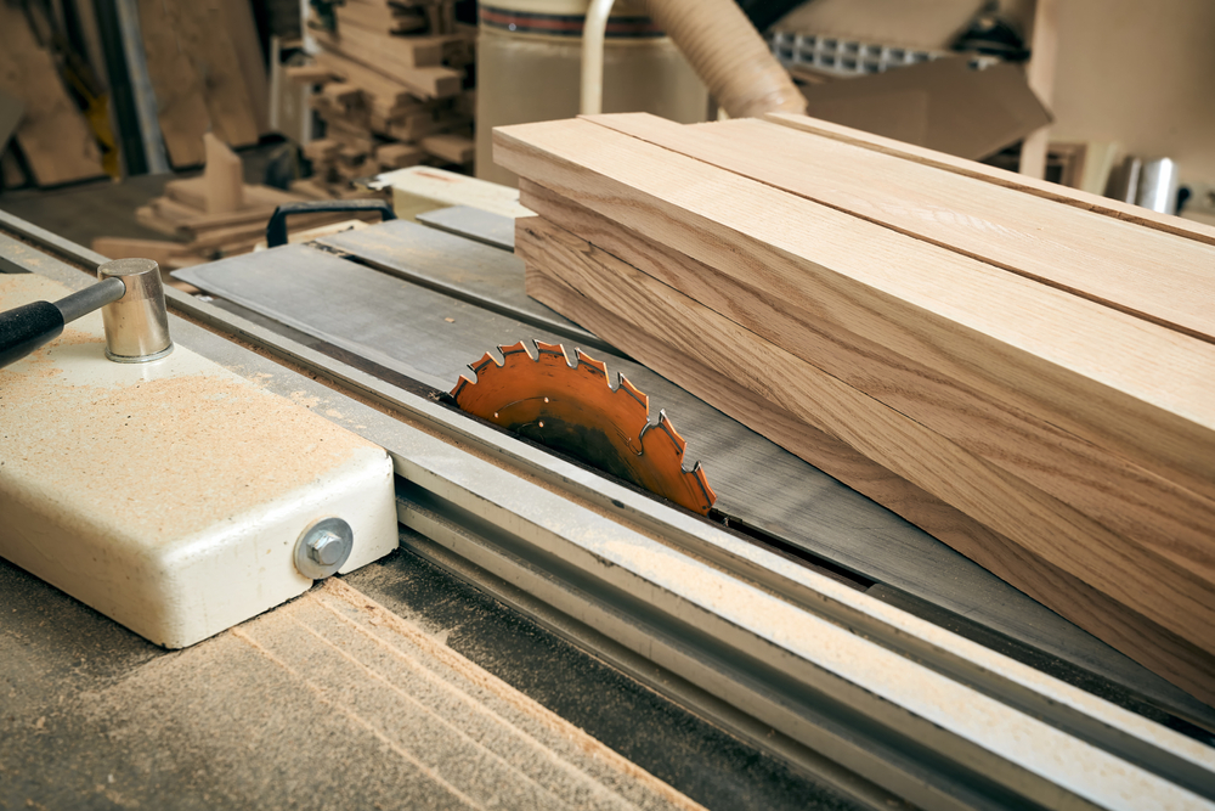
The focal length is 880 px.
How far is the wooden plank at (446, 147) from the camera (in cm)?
452.3
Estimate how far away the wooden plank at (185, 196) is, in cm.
449.2
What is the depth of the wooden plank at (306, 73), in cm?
491.4
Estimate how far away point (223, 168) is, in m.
4.24
